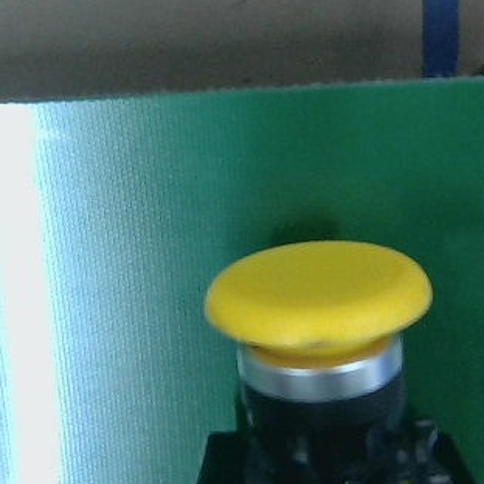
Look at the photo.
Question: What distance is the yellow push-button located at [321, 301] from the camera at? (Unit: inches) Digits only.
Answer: 4.9

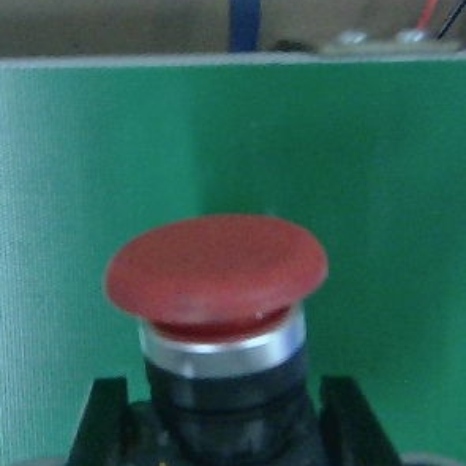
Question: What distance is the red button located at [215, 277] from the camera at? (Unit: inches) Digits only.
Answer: 5.2

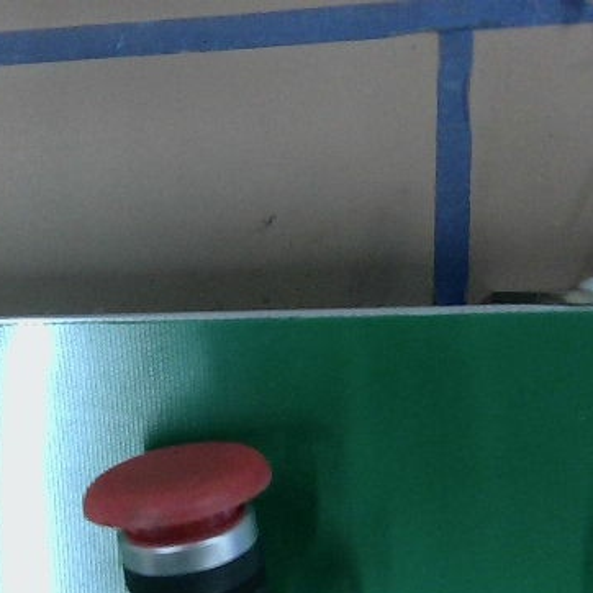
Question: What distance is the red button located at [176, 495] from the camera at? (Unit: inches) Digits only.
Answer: 5.9

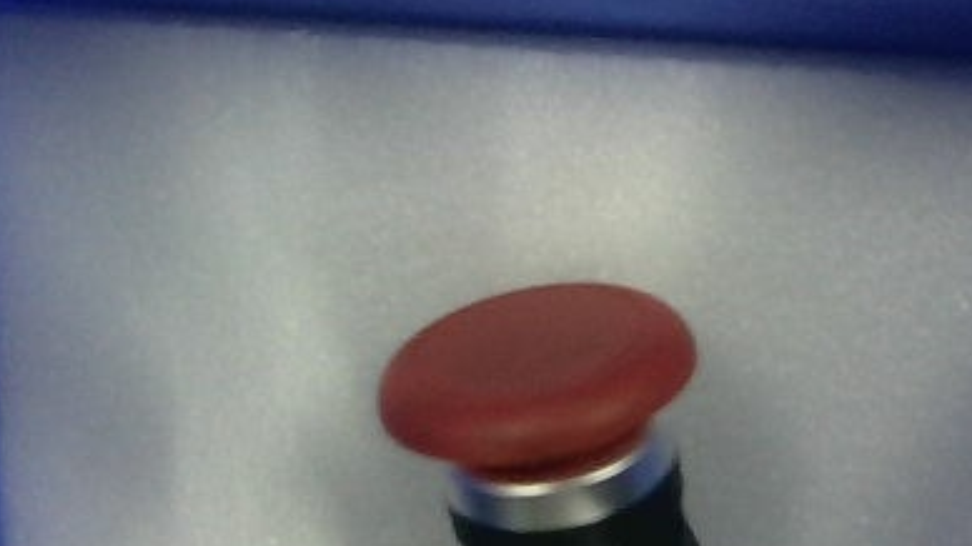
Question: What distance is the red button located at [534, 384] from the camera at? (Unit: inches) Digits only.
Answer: 5.8

